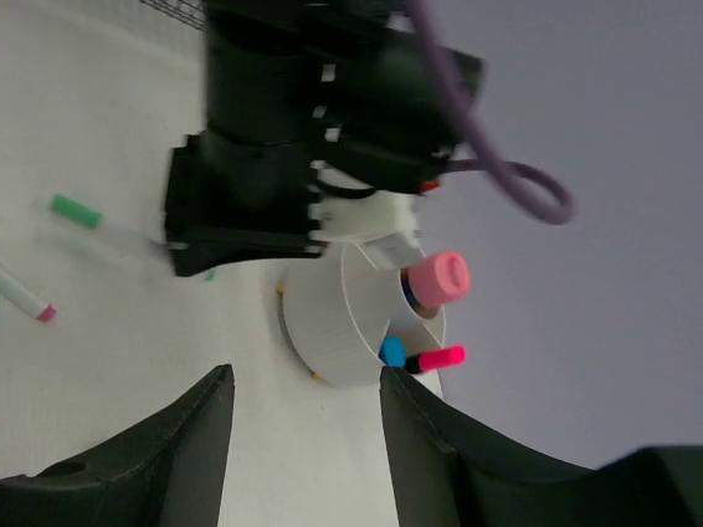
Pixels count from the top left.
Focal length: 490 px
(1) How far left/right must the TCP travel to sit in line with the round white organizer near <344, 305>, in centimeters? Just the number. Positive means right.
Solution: 2.8
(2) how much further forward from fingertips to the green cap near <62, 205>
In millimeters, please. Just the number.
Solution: 193
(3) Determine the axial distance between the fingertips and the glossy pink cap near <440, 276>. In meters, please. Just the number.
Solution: 0.189
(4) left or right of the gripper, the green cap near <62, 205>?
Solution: left
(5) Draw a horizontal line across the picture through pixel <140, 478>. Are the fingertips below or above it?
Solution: Above
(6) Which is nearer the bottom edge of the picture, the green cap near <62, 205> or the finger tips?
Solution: The finger tips
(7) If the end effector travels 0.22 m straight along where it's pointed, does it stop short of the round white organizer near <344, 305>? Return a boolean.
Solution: False
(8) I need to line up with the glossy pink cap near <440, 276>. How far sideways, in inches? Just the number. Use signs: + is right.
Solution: 4.1
